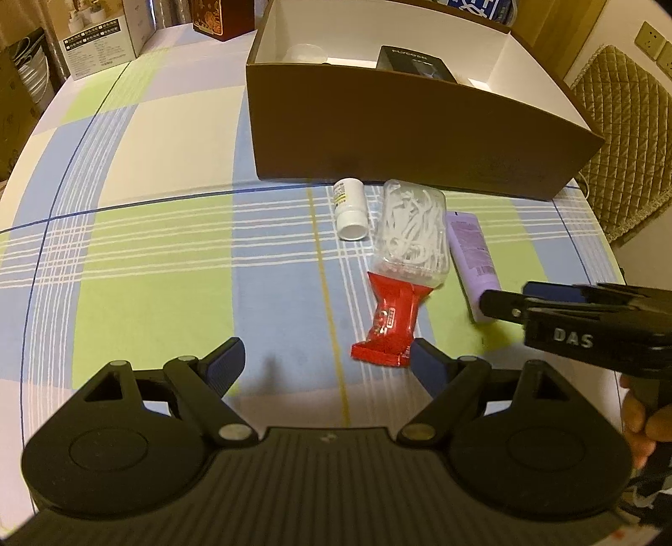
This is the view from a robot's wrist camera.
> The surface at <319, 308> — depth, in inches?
9 in, roughly.
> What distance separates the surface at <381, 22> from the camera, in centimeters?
Maybe 32 cm.
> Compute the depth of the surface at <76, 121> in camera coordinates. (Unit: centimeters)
The camera is 30 cm from the surface at <76, 121>.
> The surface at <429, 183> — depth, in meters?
Maybe 0.29 m.
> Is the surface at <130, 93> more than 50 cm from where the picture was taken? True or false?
false
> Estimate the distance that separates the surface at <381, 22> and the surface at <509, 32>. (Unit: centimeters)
Roughly 20 cm in a straight line.
